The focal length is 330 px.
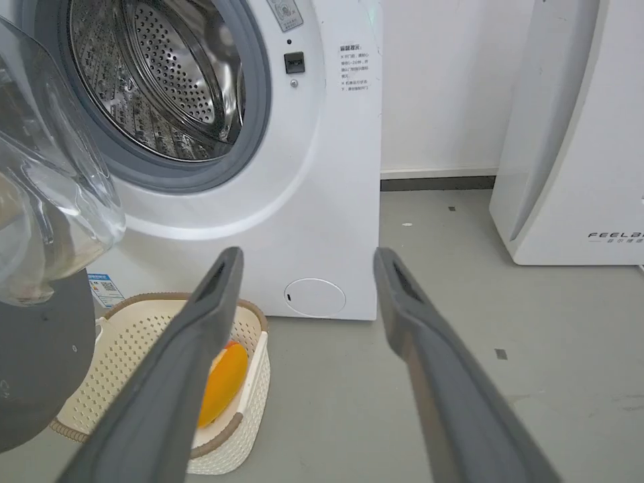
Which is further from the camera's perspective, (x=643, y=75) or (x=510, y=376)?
(x=510, y=376)

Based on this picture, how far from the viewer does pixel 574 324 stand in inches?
24.66

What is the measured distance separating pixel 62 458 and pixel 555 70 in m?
1.010

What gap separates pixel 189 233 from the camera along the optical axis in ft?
1.792

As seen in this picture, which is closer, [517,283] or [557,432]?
[557,432]

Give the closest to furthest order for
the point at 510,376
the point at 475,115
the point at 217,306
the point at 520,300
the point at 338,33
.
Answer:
the point at 217,306
the point at 338,33
the point at 510,376
the point at 520,300
the point at 475,115

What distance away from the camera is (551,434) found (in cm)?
49.3

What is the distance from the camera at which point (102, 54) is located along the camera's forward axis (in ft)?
1.824

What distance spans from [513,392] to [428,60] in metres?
0.711

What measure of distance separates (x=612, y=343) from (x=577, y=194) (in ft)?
0.875

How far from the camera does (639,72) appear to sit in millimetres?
457

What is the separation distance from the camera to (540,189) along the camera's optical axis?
25.48 inches

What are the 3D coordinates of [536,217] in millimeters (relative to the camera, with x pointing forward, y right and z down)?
(648, 406, -47)

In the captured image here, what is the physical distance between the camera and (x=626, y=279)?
692 millimetres

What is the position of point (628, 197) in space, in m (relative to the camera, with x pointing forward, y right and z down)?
(0.588, 0.533, -0.076)

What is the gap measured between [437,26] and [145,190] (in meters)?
0.704

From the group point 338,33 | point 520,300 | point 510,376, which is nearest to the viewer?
point 338,33

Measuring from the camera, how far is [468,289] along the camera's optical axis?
2.349 feet

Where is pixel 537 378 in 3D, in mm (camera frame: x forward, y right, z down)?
(560, 353, 225)

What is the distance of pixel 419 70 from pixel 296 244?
1.855 feet

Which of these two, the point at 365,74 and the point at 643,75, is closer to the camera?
the point at 365,74

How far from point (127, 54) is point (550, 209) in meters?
0.865

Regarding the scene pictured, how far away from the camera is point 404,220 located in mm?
919
